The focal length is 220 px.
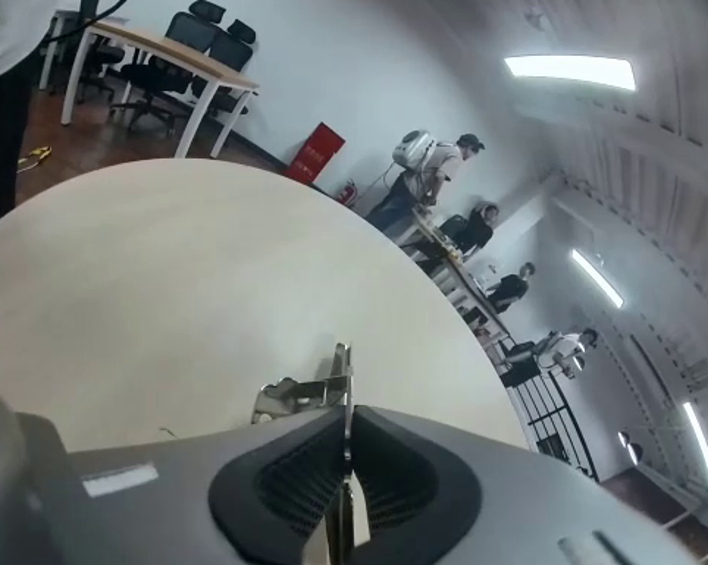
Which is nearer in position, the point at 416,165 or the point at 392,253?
the point at 392,253

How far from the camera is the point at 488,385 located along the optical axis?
1.388 feet

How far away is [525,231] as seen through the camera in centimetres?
240.2

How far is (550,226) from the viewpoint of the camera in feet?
8.11

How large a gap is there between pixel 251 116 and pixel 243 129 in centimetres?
15.3

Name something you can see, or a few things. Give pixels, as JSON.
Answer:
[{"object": "tabletop", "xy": [138, 275]}, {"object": "clip", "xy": [316, 392]}]

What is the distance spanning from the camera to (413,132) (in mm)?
1545

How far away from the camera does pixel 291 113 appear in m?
1.80

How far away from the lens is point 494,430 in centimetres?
32.0

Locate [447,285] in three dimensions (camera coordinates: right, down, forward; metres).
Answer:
(1.072, 0.021, 2.438)

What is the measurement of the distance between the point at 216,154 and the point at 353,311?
1.84m

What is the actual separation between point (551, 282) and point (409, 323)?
413.2 centimetres

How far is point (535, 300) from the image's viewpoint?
3.20 meters

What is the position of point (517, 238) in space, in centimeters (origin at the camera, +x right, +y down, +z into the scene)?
(209.9, -61.4, 247.7)

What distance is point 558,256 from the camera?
2702 mm

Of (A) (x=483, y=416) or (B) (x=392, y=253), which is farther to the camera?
(B) (x=392, y=253)

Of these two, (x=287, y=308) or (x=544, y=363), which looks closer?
(x=287, y=308)

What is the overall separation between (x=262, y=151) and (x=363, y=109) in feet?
3.41
